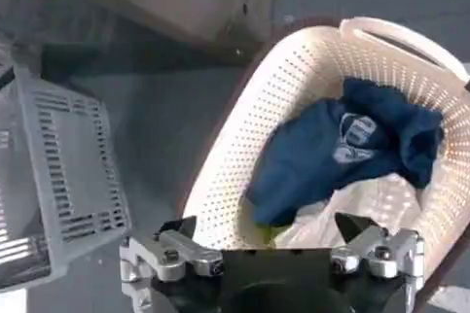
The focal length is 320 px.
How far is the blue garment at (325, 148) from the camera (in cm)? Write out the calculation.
Physical size ≈ 23.7 cm
Edge pixels: (259, 166), (441, 117)
Apparent size = √((441 − 259)² + (166 − 117)²) = 188 px
Depth = focal length × physical size ÷ apparent size = 320 × 23.7 ÷ 188 = 40.3 cm
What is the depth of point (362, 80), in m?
0.422
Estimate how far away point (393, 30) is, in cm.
26.6
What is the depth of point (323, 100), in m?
0.448
